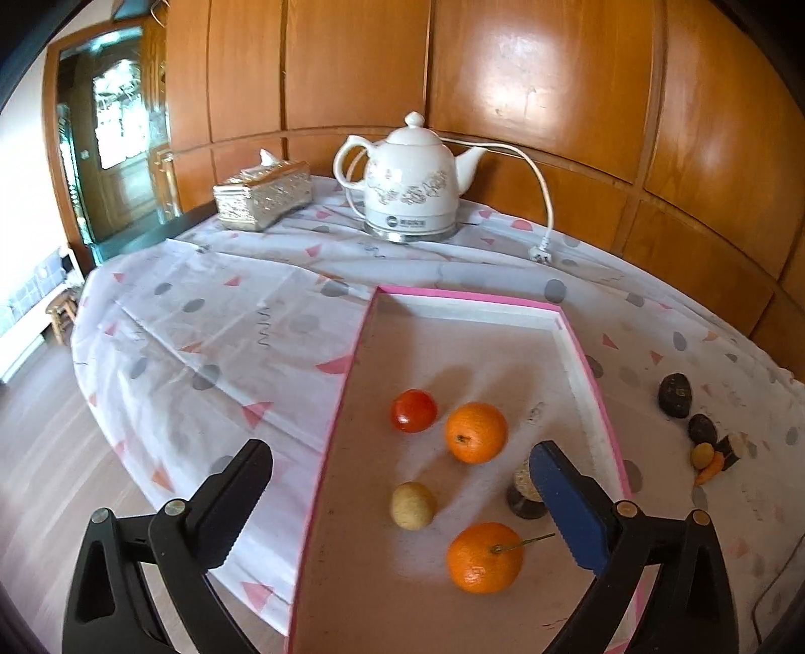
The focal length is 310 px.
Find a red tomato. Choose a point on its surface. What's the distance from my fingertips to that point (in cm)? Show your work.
Where the fingertips would meet: at (399, 430), depth ≈ 13.1 cm
Red tomato: at (414, 410), depth ≈ 19.7 cm
Forward = object depth − fingertip depth = 19.7 − 13.1 = 6.6 cm
Right of the fingertips ≈ 0.9 cm
Down from the fingertips ≈ 0.4 cm
Distance = √(forward² + right² + down²) = √(6.6² + 0.9² + 0.4²) = 6.7 cm
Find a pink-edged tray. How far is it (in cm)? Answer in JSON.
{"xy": [352, 362], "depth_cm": 21.9}
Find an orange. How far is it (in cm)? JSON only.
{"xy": [476, 433], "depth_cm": 17.2}
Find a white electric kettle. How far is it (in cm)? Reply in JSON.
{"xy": [409, 186], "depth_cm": 38.5}
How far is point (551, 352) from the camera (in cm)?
27.1
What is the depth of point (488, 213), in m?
0.48
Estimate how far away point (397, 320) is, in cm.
29.5
